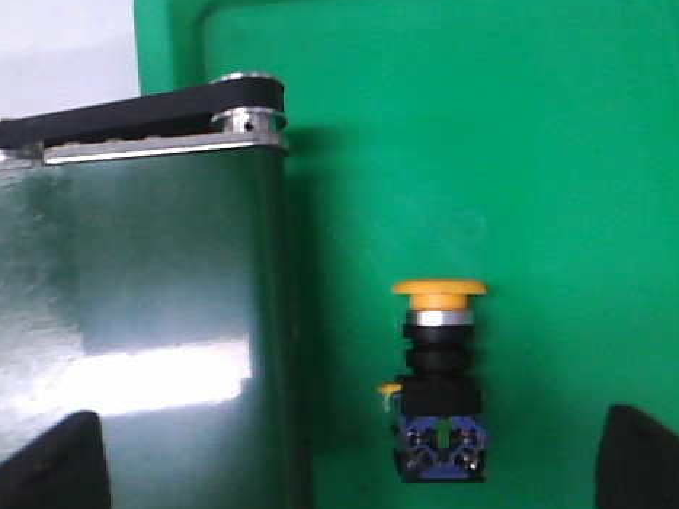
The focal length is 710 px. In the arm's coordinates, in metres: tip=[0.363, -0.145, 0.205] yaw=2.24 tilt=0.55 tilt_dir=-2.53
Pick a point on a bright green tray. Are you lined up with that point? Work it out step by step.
Bright green tray: at (538, 117)
Going straight down, the gripper lands at: (354, 427)
Offset right in the image ≈ 0.086 m
Offset up in the image ≈ 0.138 m
Image right, in the arm's axes = (cos(yaw), sin(yaw)) = (cos(2.24), sin(2.24)) = (-0.620, 0.784)
Image up, in the arm's axes = (-sin(yaw), cos(yaw)) = (-0.784, -0.620)
Move = offset right × image right + offset up × image up = 0.086 × (-0.620, 0.784) + 0.138 × (-0.784, -0.620) = (-0.162, -0.018) m
Goal = tip + move = (0.363, -0.145) + (-0.162, -0.018) = (0.201, -0.163) m
Length of the move = √((-0.162)² + (-0.018)²) = 0.163 m
Lined up (within 0.02 m)? 0.163 ≥ 0.02, so no
